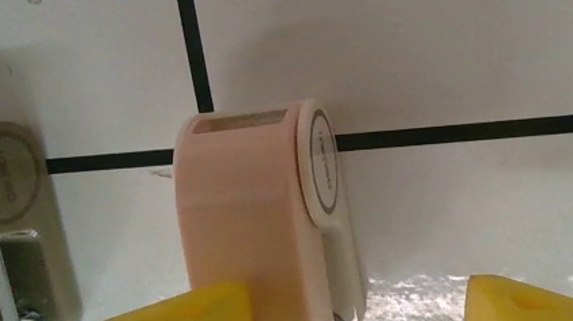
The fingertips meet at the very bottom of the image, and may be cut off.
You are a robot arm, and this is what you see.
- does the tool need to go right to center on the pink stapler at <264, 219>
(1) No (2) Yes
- (1) No
